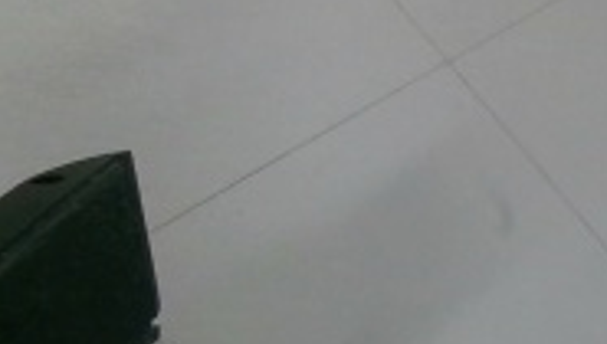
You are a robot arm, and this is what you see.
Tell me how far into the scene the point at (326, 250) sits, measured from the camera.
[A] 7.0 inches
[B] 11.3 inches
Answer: A
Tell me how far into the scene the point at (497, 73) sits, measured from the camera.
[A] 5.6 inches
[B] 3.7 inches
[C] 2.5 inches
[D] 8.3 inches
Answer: D
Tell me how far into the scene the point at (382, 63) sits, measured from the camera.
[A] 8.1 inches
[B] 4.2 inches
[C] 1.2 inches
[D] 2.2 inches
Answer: A
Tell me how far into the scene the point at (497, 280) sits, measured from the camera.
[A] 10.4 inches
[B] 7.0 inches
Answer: B
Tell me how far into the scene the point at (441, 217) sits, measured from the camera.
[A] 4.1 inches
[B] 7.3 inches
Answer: B
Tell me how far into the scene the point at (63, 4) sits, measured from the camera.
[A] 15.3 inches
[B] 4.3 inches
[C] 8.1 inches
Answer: C
